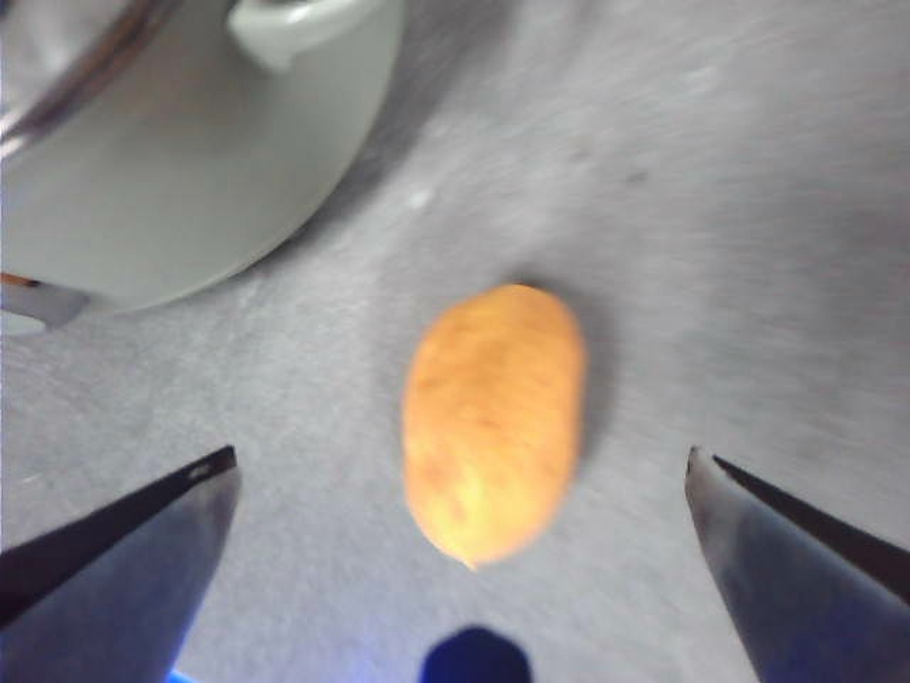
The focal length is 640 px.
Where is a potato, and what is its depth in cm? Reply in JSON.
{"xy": [494, 421], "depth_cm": 20.3}
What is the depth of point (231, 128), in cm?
17.1
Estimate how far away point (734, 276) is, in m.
0.244
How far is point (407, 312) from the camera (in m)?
0.259
